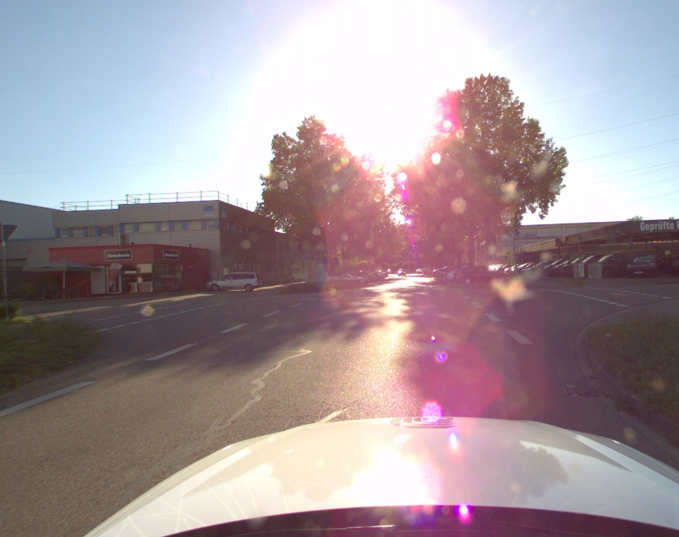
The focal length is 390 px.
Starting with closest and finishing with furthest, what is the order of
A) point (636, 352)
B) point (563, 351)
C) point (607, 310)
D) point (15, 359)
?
1. point (636, 352)
2. point (563, 351)
3. point (15, 359)
4. point (607, 310)

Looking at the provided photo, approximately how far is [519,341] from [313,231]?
35771 mm

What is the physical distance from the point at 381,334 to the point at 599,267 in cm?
2318

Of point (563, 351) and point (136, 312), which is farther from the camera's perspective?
point (136, 312)

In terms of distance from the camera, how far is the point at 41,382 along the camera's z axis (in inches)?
294

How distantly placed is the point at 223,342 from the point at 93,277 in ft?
95.6

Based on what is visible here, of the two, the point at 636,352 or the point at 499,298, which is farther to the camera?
the point at 499,298

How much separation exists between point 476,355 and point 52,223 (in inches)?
2474

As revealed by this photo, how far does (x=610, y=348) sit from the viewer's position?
5520 millimetres

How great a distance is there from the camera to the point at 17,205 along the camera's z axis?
173ft

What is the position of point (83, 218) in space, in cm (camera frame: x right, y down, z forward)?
(-2564, -512, 4644)

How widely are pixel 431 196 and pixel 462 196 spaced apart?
290cm

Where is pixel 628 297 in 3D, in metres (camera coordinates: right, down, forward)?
(11.18, 1.10, 13.20)

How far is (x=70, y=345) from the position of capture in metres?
9.77

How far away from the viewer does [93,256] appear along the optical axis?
112 feet

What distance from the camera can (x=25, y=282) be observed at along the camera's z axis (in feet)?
108

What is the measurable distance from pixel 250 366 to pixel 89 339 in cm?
629

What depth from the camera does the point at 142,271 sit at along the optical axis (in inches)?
1517

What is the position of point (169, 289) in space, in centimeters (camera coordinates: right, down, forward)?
(-1349, 177, 3556)

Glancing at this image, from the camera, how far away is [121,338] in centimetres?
1175

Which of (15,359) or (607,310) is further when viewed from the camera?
(607,310)

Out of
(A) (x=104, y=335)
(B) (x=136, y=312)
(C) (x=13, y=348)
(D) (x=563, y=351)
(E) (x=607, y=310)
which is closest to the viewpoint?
(D) (x=563, y=351)

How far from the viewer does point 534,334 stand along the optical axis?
26.1ft
